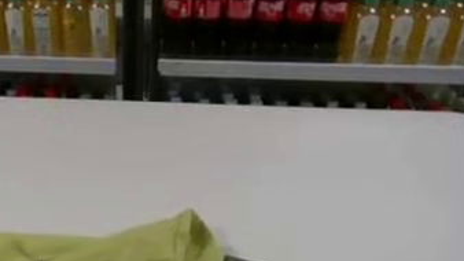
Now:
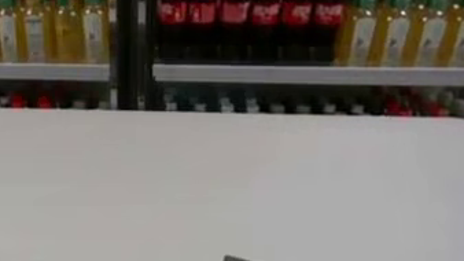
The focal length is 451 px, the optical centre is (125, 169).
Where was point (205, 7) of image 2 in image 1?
[210, 3]
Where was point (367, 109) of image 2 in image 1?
[370, 105]
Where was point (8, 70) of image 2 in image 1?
[15, 63]
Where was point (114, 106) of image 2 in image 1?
[119, 99]
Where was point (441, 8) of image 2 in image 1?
[445, 7]
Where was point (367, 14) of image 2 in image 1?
[371, 11]
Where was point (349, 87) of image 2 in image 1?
[352, 83]
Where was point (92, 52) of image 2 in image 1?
[98, 46]
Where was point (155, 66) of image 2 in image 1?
[160, 61]
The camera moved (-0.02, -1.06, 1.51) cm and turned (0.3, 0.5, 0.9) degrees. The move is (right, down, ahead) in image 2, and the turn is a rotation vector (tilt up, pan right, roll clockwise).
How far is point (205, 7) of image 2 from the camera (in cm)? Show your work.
Match in image 1: (210, 3)
Lens distortion: small
Without the rotation = (210, 3) rotated by (-0.3, -0.5, -0.9) degrees = (203, 5)
Parallax in x = 203 - 205 = -2 px, too small to triangulate
Depth ≈ 104.2 cm
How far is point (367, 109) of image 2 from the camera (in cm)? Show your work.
Match in image 1: (370, 105)
Lens distortion: small
Without the rotation = (370, 105) rotated by (-0.3, -0.5, -0.9) degrees = (364, 104)
Parallax in y = 104 - 109 = -5 px, too small to triangulate
Depth ≈ 121.7 cm
